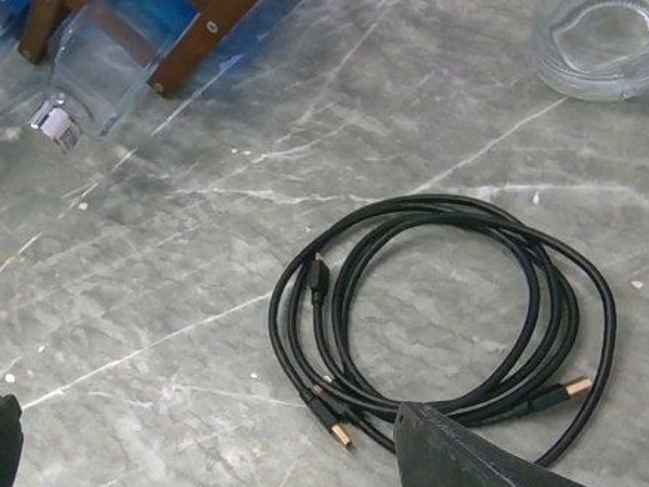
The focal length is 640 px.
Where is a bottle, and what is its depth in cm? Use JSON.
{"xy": [127, 27], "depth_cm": 42.8}
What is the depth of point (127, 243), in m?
0.462
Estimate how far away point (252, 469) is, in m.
0.364
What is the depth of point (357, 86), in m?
0.466
